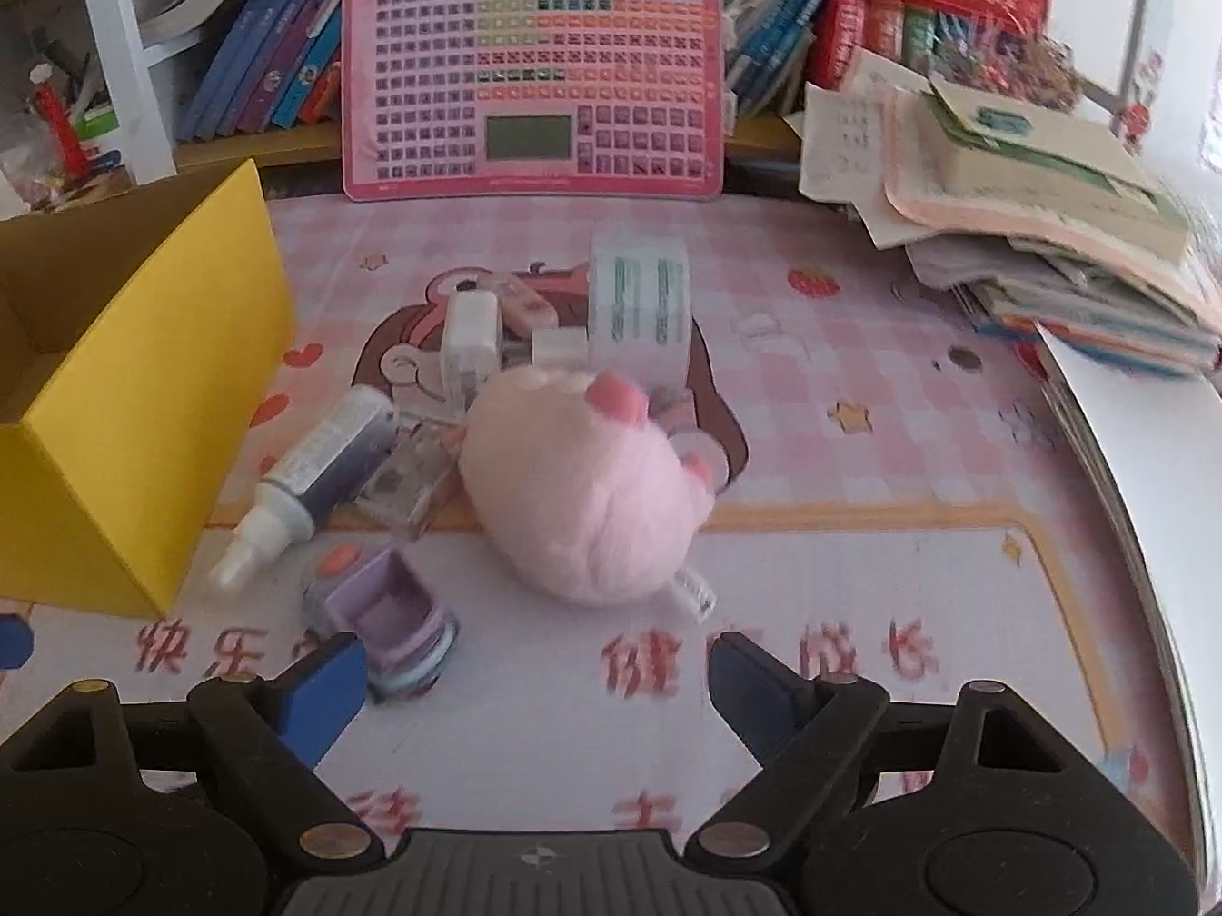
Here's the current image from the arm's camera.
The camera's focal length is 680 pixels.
**Question:** When pixel columns are numbered from the left, which object has the smaller column index, the white bottle @ (321, 473) or the fluffy pink plush toy?
**Answer:** the white bottle

**Question:** Would the yellow box @ (38, 429) be on the right or left hand side of a person facing the camera head-on?
**Answer:** right

**Question:** If the wrist camera were aimed at the fluffy pink plush toy, which way should it pan to aim at the white bottle @ (321, 473), left or right?
**Answer:** left

